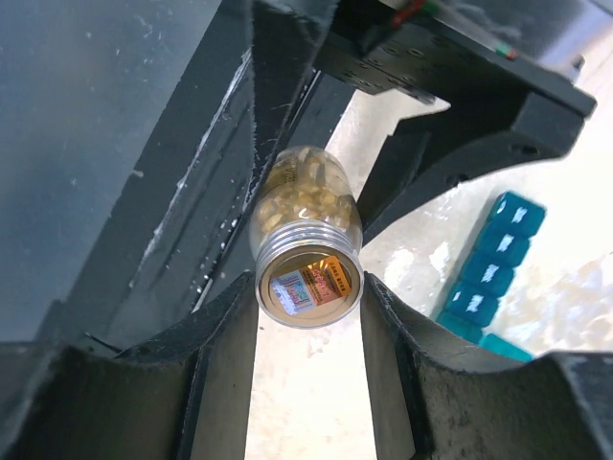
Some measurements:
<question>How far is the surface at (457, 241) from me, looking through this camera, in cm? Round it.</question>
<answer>I'd say 34 cm.</answer>
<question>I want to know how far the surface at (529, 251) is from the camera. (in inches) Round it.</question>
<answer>Its depth is about 13 in.</answer>
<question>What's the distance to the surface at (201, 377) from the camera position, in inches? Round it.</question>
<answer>Roughly 3 in.</answer>
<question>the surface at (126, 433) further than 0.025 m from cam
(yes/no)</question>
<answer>yes</answer>
